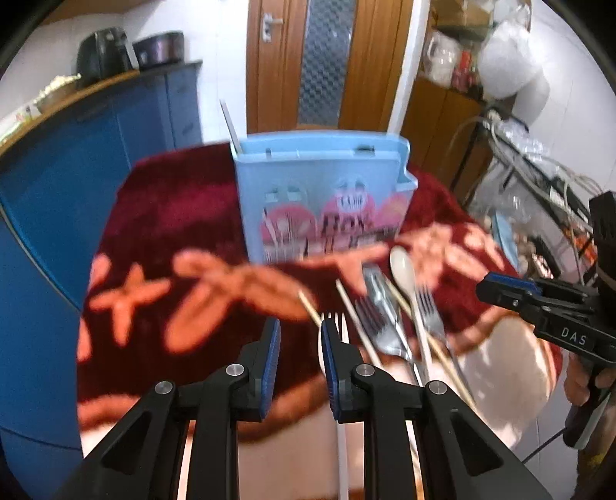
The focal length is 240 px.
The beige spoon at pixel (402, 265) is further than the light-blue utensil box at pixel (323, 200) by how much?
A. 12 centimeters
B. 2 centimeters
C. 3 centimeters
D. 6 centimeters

C

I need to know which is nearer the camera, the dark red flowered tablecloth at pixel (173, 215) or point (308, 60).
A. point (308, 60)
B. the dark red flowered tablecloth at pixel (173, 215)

B

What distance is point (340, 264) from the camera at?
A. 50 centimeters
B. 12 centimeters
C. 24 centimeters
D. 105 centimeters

C

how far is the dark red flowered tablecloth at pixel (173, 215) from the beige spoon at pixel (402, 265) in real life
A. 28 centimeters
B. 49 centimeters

A

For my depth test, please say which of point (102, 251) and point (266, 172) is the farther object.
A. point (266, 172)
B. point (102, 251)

B

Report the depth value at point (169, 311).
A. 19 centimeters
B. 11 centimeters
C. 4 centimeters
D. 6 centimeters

A

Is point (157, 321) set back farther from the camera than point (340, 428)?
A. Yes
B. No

A

